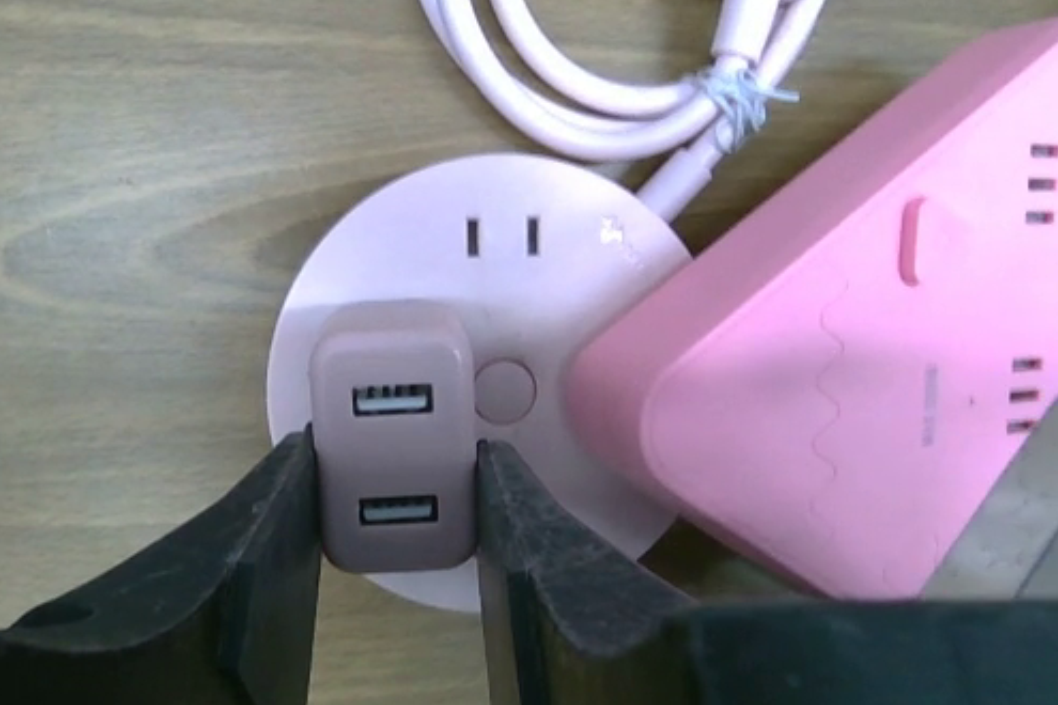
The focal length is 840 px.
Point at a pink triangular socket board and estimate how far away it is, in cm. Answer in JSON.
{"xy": [826, 392], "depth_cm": 15.3}
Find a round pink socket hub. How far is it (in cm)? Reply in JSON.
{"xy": [531, 244], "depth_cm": 17.4}
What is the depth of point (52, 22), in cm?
18.3
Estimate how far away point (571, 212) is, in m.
0.174
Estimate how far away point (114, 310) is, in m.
0.193
